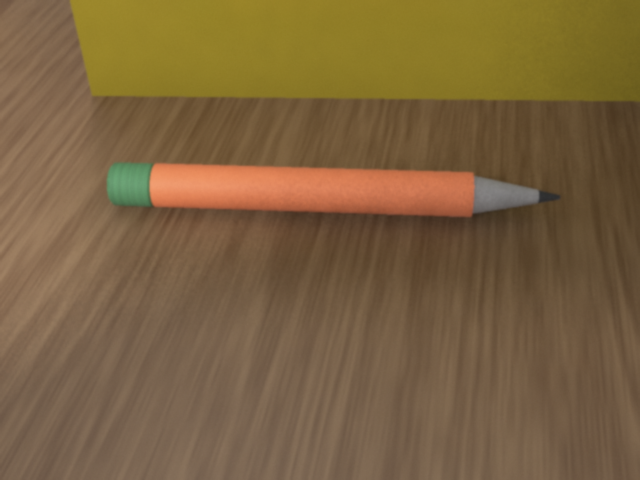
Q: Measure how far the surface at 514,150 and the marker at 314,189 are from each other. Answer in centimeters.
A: around 8 cm
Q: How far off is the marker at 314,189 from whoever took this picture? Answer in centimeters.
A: around 26 cm
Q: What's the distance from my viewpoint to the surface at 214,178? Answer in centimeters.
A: around 26 cm
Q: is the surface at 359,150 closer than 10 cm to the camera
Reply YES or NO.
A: NO
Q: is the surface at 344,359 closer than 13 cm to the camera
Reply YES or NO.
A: NO
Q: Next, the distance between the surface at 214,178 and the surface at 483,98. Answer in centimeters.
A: around 12 cm
